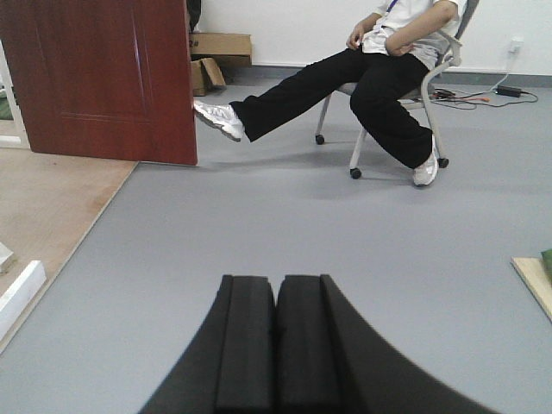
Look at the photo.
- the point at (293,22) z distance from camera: 3.393 metres
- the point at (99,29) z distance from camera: 1.853 metres
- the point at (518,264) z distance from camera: 1.551 metres
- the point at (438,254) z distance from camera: 1.606 metres
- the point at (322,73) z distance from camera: 2.021 metres
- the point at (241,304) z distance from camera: 0.114 metres
